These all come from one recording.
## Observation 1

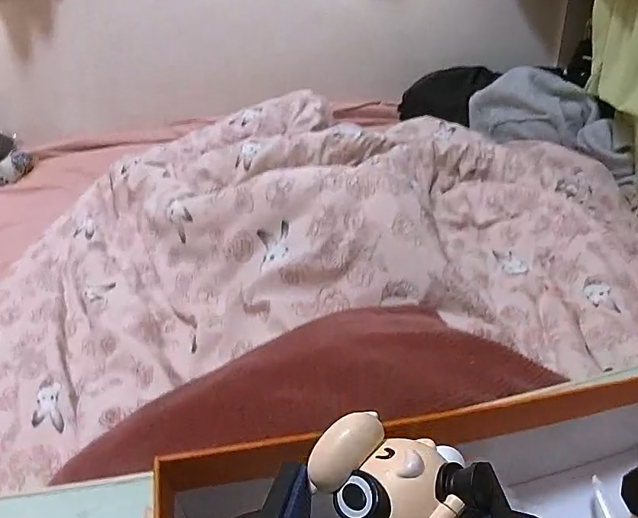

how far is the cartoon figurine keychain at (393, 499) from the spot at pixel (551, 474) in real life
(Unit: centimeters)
13.9 cm
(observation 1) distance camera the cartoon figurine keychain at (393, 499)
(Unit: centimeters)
8.6 cm
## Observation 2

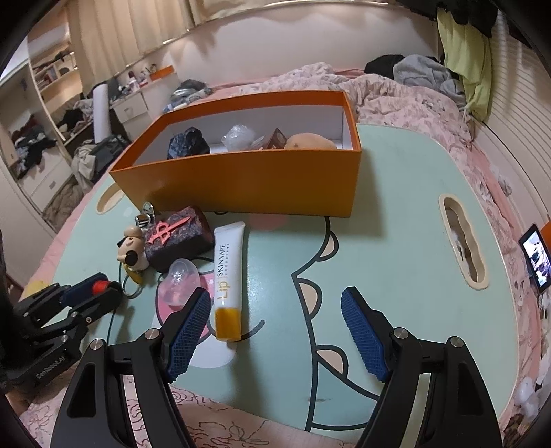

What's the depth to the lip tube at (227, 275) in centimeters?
14.0 cm
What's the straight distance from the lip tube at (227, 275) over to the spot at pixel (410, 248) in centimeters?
14.3 cm
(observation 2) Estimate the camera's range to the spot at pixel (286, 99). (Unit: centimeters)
20.3 cm
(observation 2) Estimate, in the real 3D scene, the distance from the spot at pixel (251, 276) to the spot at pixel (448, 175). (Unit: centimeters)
25.1 cm
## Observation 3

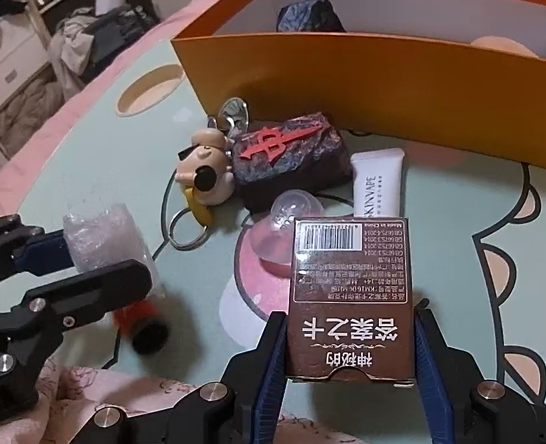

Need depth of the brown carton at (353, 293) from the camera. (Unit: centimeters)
10.9 cm
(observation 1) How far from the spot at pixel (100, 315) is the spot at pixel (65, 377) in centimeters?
9.1 cm
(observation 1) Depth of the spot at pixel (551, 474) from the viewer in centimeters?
17.9 cm
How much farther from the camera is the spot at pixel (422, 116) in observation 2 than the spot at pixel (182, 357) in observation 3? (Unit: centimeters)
32.4 cm
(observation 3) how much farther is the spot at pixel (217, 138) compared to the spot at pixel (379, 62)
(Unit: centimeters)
3.6 cm
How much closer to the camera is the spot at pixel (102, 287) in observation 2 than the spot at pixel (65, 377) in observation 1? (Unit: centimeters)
32.8 cm
